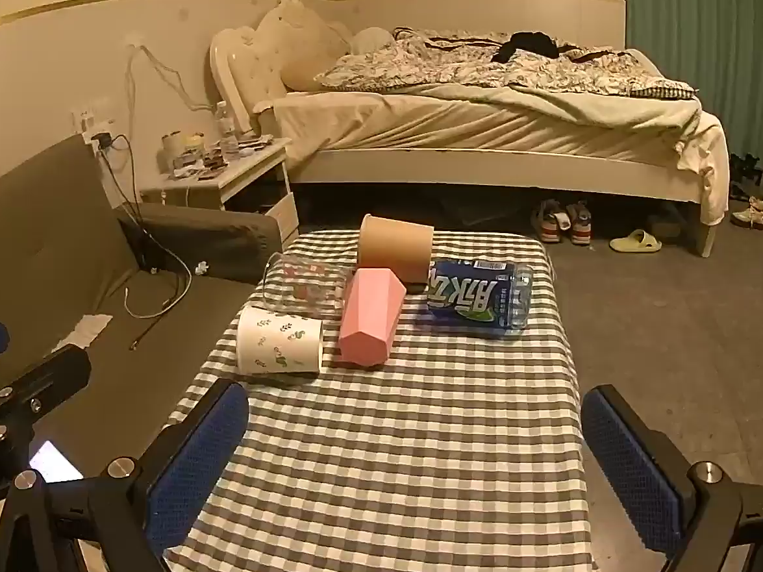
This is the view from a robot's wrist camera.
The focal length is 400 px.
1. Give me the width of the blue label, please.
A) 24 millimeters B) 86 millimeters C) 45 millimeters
B
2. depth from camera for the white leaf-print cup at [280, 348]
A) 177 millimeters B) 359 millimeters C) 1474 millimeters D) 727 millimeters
B
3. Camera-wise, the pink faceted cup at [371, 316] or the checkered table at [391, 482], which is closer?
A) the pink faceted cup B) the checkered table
B
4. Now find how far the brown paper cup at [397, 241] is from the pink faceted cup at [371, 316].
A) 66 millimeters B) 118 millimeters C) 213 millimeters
B
